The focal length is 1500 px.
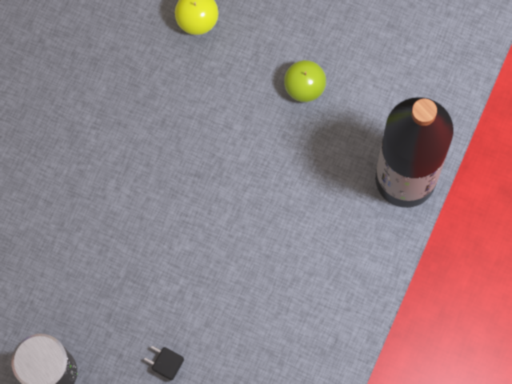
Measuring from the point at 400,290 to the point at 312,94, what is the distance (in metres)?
0.31

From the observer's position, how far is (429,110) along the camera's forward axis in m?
1.86

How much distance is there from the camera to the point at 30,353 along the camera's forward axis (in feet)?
6.53

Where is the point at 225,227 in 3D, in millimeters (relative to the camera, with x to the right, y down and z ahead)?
(-44, 51, 2144)

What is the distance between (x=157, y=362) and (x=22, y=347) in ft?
0.65

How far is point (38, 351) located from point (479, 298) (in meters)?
1.09

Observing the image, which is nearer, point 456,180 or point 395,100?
point 395,100

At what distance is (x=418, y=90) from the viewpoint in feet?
7.19

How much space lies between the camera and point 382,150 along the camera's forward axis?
6.553 feet

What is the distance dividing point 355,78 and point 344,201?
187 millimetres

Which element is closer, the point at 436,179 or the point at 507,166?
the point at 436,179

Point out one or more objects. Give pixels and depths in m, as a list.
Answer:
- bottle [413,151]: 1.910 m

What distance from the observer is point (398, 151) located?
6.305ft

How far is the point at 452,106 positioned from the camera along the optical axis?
2185 millimetres

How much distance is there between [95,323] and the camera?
211.2 cm

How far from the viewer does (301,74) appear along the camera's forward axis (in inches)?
84.39

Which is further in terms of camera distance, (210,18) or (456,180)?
(456,180)

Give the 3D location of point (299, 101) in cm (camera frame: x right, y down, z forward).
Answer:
(6.3, -13.1, 217.0)
